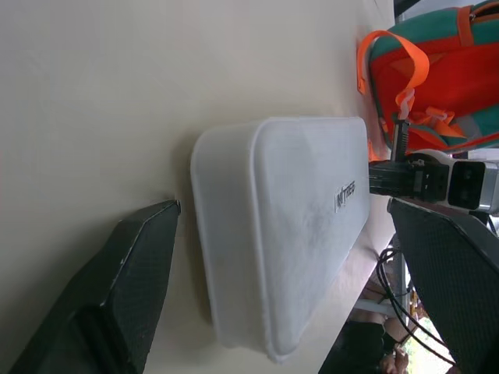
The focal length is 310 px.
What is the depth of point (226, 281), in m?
0.09
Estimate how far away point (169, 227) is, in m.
0.08
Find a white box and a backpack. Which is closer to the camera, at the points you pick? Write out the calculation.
White box: at (281, 183), depth ≈ 9.2 cm
Backpack: at (442, 52), depth ≈ 33.9 cm
Comparison: 9.2 < 33.9
Closer: white box
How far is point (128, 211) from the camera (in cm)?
8.9
